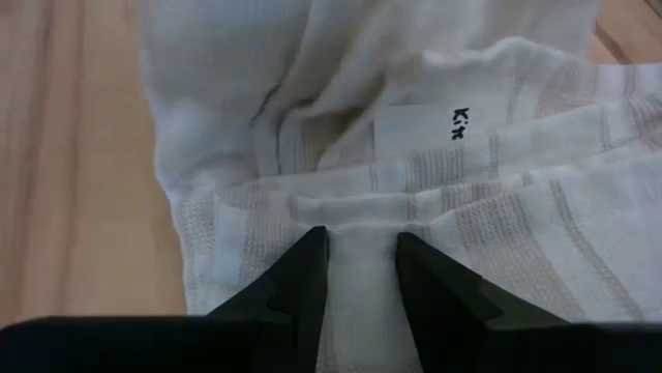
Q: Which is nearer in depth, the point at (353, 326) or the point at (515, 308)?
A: The point at (515, 308).
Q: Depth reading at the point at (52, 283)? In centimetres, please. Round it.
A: Roughly 10 centimeters.
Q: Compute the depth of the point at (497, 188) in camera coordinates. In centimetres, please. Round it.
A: Roughly 12 centimeters.
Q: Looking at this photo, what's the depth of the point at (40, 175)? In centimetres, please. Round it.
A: Roughly 12 centimeters.
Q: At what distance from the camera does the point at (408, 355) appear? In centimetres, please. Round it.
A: Roughly 10 centimeters.
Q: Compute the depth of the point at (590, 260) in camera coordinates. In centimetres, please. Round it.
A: Roughly 11 centimeters.
